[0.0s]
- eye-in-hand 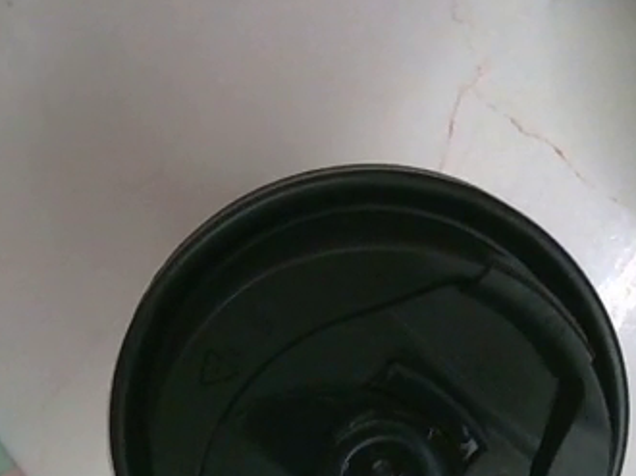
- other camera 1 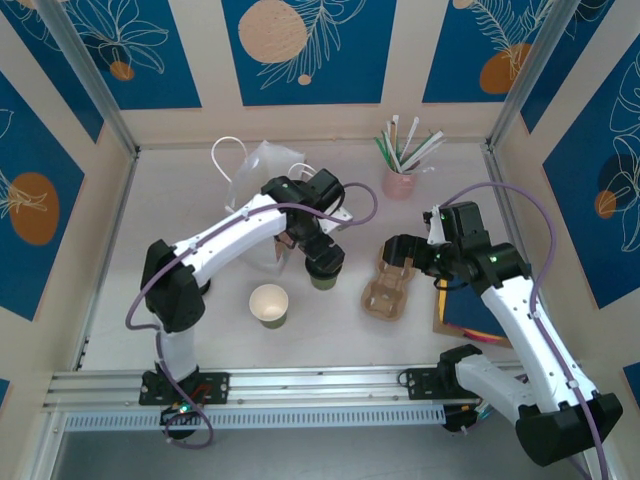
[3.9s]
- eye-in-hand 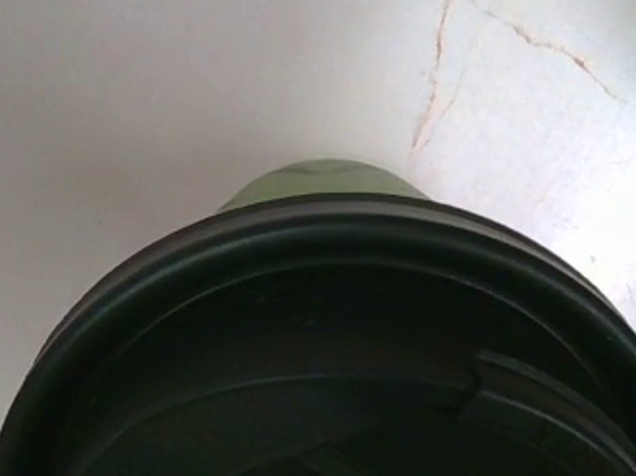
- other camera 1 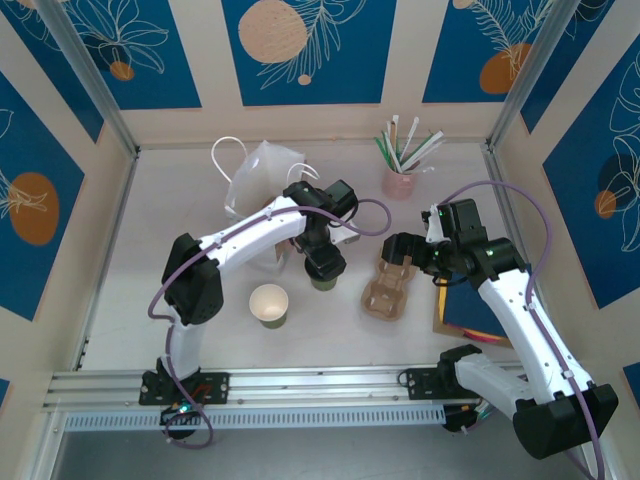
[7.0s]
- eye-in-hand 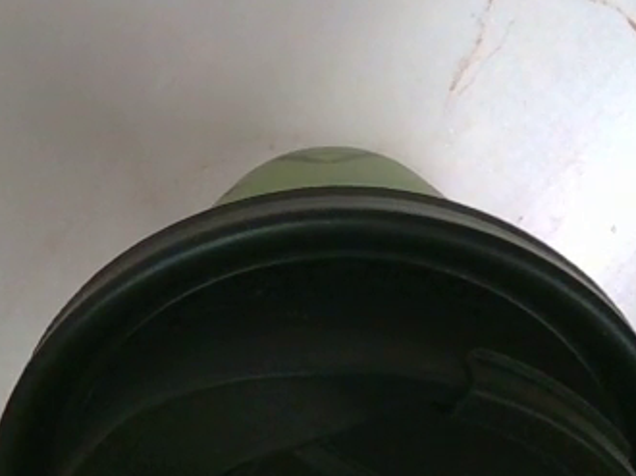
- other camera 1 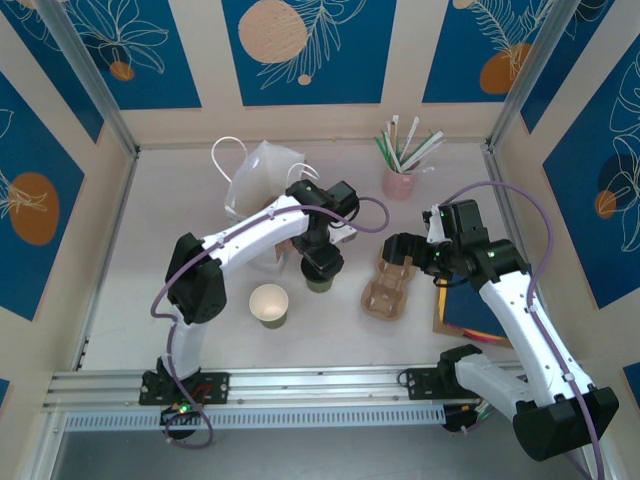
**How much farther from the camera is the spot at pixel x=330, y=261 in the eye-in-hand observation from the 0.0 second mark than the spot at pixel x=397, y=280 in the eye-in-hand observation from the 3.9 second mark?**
1.0 in

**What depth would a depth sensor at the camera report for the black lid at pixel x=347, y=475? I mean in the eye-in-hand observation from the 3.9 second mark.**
About 2.8 in

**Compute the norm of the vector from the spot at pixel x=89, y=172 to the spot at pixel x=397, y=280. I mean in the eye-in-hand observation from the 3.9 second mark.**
About 4.9 in

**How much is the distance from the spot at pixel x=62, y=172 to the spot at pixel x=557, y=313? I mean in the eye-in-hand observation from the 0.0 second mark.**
About 6.4 in

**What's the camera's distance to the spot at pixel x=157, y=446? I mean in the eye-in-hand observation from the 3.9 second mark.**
About 2.8 in

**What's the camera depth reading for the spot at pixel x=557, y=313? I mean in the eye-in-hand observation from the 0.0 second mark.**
About 4.4 in

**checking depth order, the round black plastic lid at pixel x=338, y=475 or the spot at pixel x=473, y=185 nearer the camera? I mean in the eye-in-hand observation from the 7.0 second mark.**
The round black plastic lid at pixel x=338, y=475

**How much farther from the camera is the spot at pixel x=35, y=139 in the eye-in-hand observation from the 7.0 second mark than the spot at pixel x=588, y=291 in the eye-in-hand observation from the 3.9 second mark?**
4.0 in

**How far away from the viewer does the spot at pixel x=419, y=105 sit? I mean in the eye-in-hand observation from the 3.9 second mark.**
About 7.3 in

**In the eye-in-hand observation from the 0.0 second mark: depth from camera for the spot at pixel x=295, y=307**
About 4.3 in

